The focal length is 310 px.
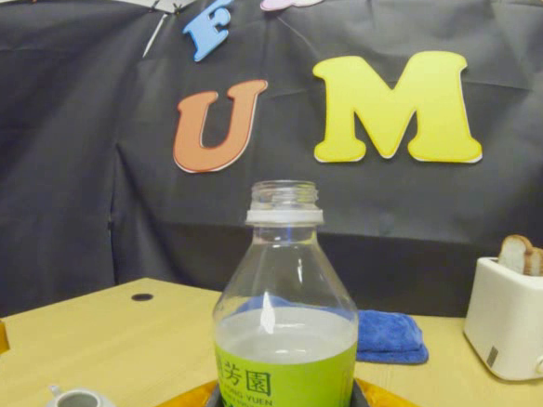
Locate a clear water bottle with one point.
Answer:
[284,374]

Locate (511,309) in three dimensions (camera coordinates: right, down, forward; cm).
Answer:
(29.7, 12.7, 27.0)

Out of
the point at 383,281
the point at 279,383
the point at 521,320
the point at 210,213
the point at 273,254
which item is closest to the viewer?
the point at 279,383

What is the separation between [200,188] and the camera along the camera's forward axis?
2.913 ft

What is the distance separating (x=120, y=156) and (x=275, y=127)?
23.80 inches

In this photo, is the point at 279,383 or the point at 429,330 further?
the point at 429,330

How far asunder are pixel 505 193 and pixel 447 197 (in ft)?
0.430

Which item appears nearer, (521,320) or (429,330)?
(521,320)

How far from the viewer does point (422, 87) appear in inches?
23.68

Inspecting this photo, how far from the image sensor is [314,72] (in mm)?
738

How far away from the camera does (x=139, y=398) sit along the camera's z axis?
25.6 centimetres

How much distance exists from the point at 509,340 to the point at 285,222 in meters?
0.361

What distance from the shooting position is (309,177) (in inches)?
28.55

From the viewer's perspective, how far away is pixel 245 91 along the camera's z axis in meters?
0.861

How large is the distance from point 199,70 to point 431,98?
754mm

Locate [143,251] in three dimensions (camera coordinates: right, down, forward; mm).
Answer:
(-425, 161, 948)

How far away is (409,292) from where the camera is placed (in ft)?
1.934

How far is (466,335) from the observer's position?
400 mm

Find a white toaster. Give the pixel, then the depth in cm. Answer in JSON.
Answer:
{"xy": [523, 319], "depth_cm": 25.4}
